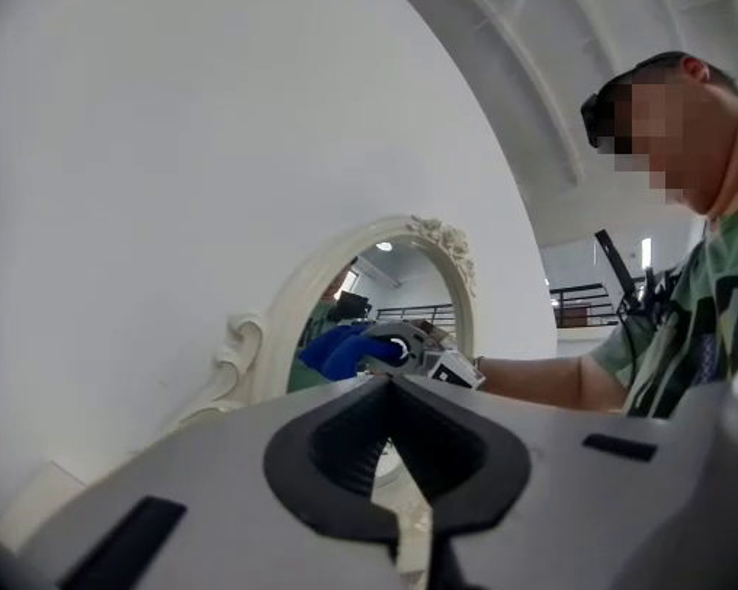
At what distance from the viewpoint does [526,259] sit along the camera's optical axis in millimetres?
1080

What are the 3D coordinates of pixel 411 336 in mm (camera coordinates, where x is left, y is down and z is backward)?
(-67, 66, -342)

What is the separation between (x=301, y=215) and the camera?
358mm

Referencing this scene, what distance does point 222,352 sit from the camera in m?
0.275

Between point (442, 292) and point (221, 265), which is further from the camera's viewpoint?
point (442, 292)

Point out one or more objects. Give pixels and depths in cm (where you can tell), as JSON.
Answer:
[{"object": "mirror", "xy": [430, 257]}, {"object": "cloth", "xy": [342, 350], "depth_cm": 33.6}]

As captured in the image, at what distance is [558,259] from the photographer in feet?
13.900

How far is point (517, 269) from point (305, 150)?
3.487 feet

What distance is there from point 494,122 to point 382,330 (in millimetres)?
5034

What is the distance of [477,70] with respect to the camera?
2.481m

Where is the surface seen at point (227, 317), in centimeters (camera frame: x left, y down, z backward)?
(20.4, 3.6, -29.3)

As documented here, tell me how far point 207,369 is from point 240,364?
56 mm

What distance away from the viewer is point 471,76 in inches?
102.85

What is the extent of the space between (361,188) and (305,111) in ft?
0.692

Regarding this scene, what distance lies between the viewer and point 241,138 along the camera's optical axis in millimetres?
299

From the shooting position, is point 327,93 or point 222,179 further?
point 327,93

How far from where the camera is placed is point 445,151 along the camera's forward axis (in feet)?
2.180

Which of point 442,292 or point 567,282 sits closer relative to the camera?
point 442,292
